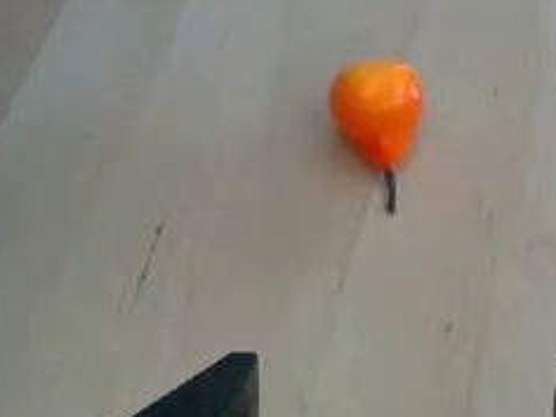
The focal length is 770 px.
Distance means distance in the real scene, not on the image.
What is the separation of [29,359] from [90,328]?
2.1cm

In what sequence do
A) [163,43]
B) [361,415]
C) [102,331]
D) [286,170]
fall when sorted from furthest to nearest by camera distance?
[163,43], [286,170], [102,331], [361,415]

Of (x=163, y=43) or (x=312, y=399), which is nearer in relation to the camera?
(x=312, y=399)

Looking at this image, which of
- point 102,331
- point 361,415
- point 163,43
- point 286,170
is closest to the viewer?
point 361,415

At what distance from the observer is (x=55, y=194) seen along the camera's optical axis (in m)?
0.276

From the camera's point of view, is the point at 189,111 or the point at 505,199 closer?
the point at 505,199

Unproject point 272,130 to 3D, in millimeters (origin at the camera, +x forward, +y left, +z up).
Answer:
(280, 2, 28)

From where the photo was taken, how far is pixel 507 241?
0.251m

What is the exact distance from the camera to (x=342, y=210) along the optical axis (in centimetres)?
26.2

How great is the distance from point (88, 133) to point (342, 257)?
106 mm

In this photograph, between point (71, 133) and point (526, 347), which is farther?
point (71, 133)

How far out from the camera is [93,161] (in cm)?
28.1

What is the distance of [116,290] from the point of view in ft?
0.840

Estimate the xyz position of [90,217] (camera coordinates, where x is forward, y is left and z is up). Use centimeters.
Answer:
(27.0, 6.4, -0.4)

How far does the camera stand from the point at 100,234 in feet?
0.874

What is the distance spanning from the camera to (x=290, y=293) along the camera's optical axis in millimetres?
250

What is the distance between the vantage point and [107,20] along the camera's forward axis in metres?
0.312

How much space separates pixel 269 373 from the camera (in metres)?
0.238

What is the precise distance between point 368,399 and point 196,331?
2.34 inches

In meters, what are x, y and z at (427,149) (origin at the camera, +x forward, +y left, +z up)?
(0.271, -0.054, 0.021)

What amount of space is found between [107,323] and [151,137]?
7.2cm

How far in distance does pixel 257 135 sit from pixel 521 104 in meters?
0.097

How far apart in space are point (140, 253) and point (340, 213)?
69 millimetres
